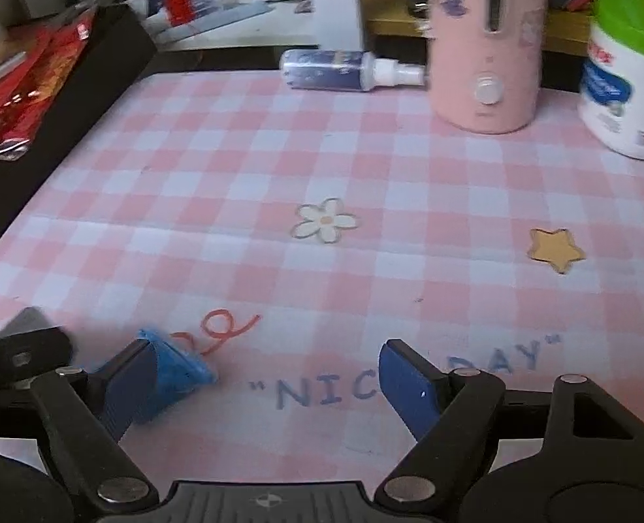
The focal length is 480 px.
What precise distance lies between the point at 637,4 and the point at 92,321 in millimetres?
427

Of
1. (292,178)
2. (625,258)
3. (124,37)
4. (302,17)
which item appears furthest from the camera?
(302,17)

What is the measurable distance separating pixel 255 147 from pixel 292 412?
203mm

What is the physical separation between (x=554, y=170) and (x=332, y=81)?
0.610 ft

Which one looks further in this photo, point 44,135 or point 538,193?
point 44,135

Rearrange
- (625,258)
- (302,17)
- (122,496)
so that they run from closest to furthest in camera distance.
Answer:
(122,496)
(625,258)
(302,17)

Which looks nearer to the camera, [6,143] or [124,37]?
[6,143]

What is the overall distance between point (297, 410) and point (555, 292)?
14.8cm

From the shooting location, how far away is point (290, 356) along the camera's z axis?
0.237 meters

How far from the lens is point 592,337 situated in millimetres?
223

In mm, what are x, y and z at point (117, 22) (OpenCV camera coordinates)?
(-203, -243, 423)

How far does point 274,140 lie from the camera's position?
0.351 m

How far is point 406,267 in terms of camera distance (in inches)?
10.43

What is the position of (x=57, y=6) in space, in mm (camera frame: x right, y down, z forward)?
(-340, -334, 508)

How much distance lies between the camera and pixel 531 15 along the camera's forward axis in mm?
264

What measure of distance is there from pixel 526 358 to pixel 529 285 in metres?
0.045

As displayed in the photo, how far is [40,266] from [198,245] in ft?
0.380

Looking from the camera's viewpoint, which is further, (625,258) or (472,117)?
(472,117)

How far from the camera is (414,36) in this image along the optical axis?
38.7 cm

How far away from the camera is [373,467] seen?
0.197 meters

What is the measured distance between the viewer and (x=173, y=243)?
0.294m

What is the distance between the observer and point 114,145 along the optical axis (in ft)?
1.229

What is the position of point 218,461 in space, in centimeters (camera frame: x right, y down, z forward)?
(-4.4, 9.0, 20.3)
